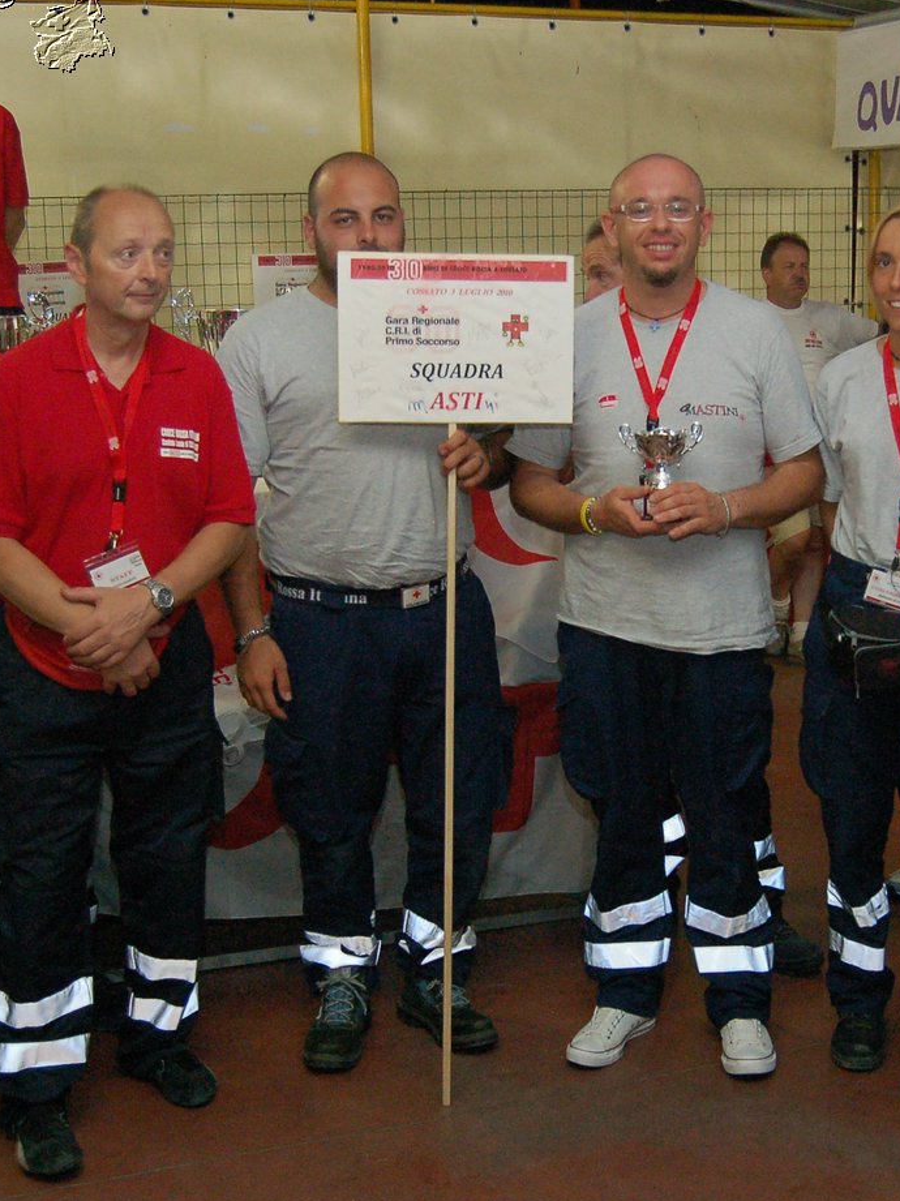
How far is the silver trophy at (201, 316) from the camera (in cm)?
604.3
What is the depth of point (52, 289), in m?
6.469
